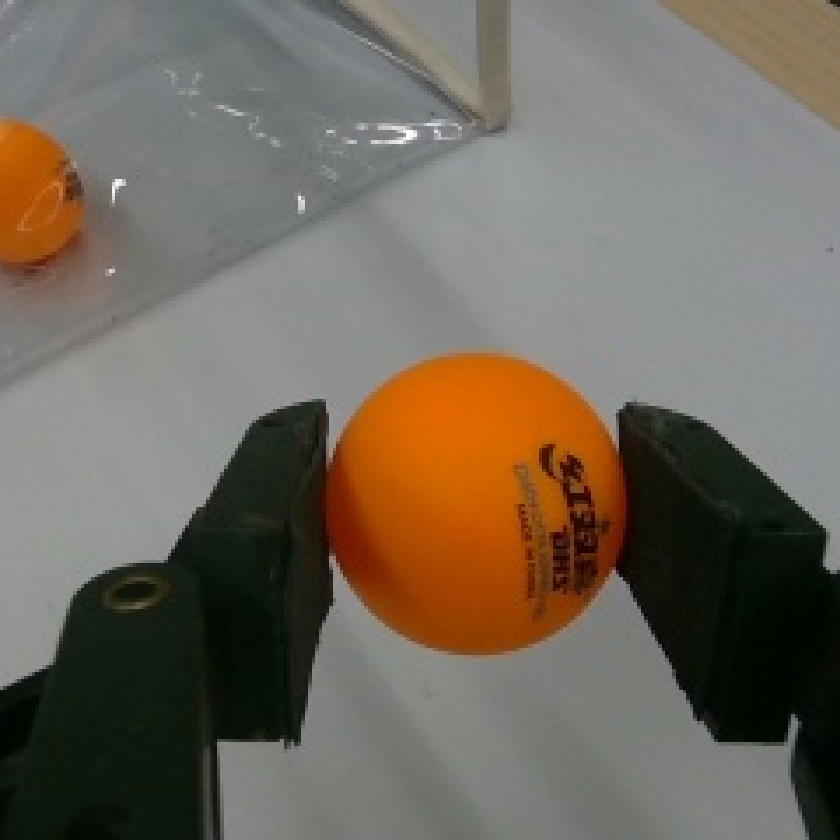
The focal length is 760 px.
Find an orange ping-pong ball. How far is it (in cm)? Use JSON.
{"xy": [477, 502], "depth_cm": 7.3}
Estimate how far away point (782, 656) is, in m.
0.071
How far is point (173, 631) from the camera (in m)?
0.062
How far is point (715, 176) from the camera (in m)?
0.260
